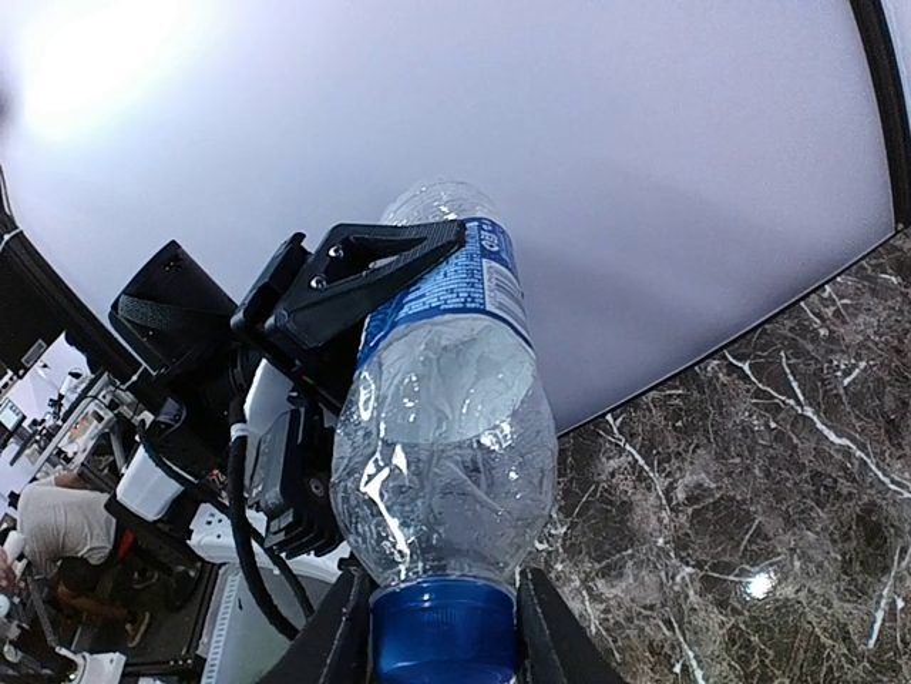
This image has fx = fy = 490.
To drag a selection box from the center of the blue cap located at (444, 630) to the center of the blue-labelled bottle located at (444, 463) in top-origin pixel coordinates, would the y displacement be negative or positive?
=> negative
If the photo were flipped upside down, which of the blue-labelled bottle located at (444, 463) or the blue cap located at (444, 630) would end up nearer the bottom edge?
=> the blue-labelled bottle
